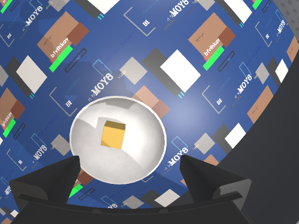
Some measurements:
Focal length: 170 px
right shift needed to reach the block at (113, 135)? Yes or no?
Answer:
no
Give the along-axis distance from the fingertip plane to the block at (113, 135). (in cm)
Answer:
~10.5 centimetres
